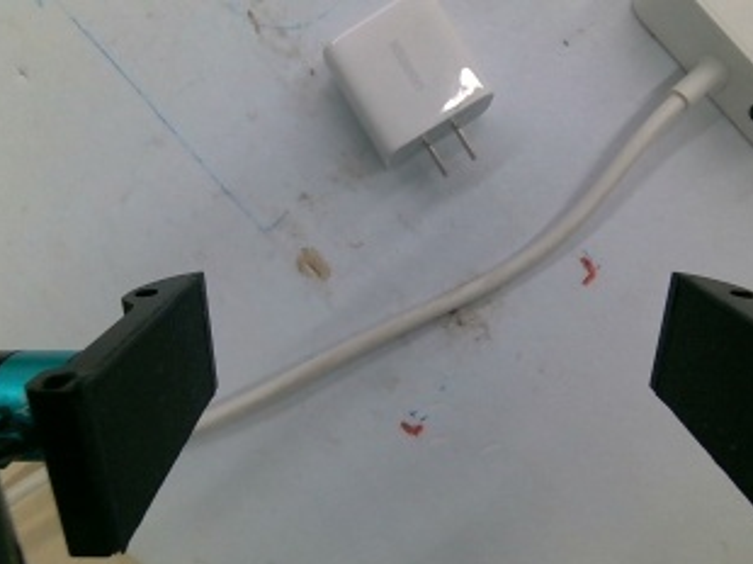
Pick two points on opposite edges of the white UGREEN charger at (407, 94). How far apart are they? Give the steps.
Actual span: about 4.5 cm
Edges: (362, 121), (469, 58)
Apparent span = sqrt((469 - 362)^2 + (121 - 58)^2) = 124 px
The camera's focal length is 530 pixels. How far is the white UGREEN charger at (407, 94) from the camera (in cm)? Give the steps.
Distance = focal length * actual span / apparent span = 530 * 4.5 / 124 = 19.2 cm
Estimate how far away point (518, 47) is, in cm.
21.6
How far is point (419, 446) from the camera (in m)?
0.22
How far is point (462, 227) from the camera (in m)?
0.22
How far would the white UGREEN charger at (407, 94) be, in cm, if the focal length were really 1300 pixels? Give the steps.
Distance = focal length * actual span / apparent span = 1300 * 4.5 / 124 = 47.2 cm
